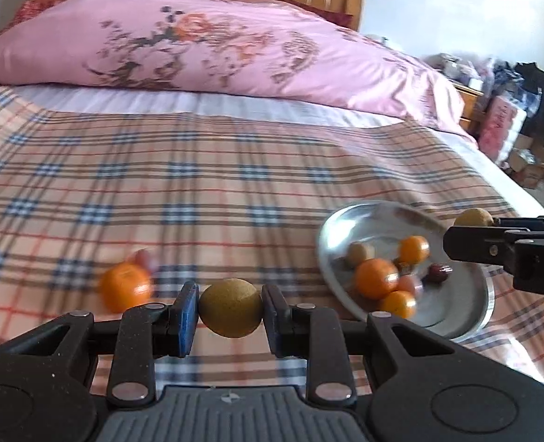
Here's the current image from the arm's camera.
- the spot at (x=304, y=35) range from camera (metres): 0.90
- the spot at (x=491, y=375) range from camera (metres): 0.06
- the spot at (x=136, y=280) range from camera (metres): 0.26
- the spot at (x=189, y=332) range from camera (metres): 0.11
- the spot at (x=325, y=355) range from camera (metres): 0.08
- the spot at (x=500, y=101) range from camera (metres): 1.96
